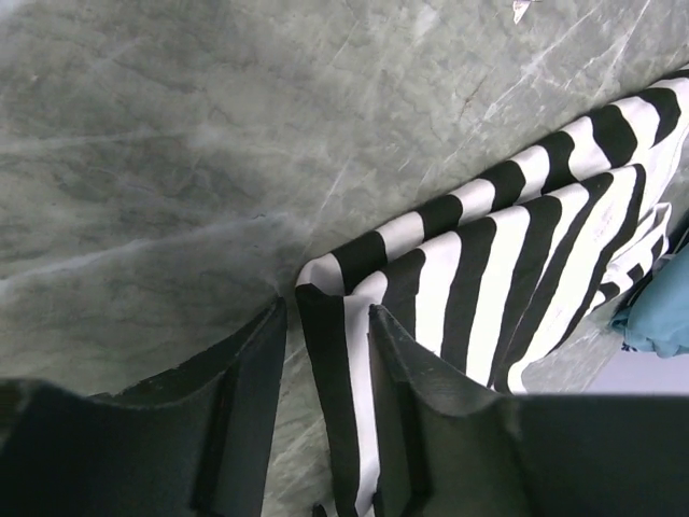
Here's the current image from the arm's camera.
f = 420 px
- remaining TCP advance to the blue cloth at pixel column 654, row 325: 15.1 cm
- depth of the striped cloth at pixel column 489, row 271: 18.7 cm
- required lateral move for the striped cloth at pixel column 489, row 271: Right
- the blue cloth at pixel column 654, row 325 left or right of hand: Right
